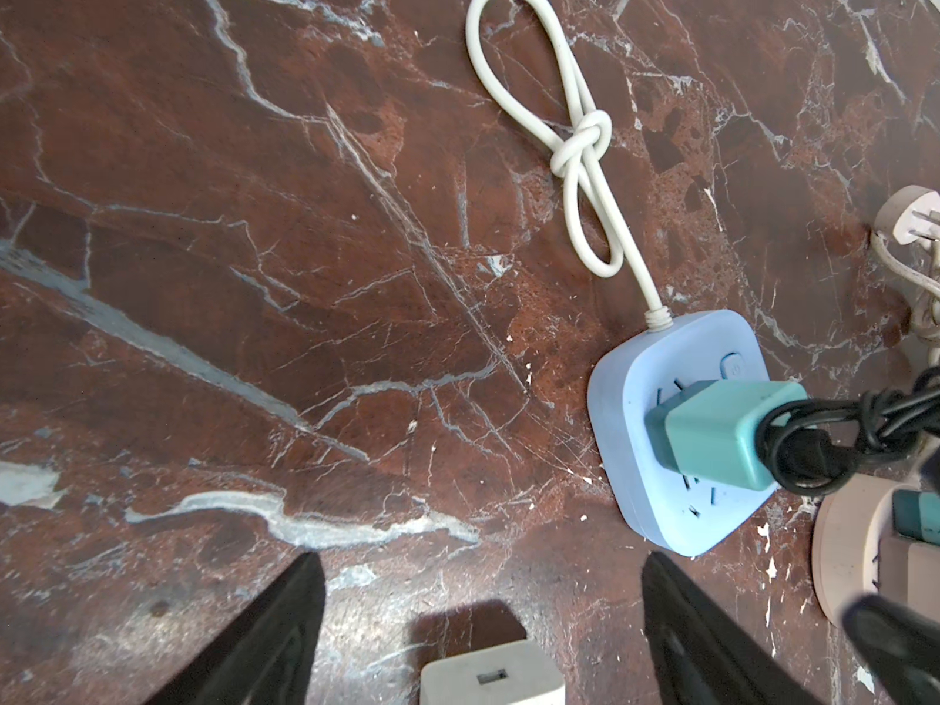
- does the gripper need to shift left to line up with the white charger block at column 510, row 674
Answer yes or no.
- No.
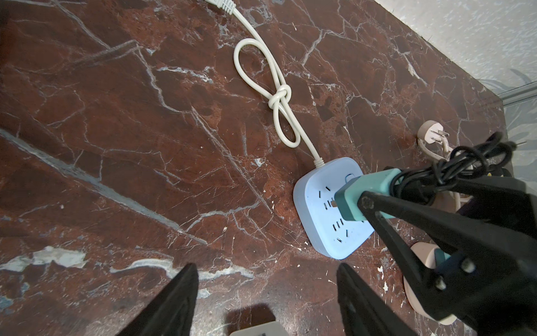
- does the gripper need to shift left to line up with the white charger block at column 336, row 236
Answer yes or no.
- No.
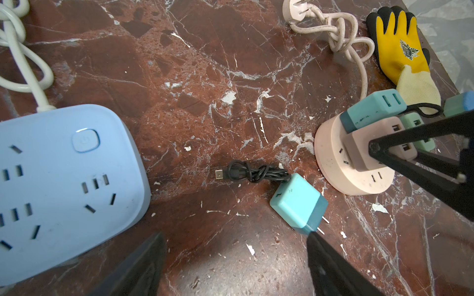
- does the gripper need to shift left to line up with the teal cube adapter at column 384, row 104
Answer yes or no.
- No.
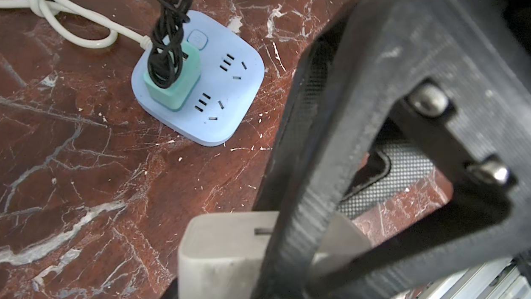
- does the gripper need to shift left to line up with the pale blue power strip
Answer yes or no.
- Yes.
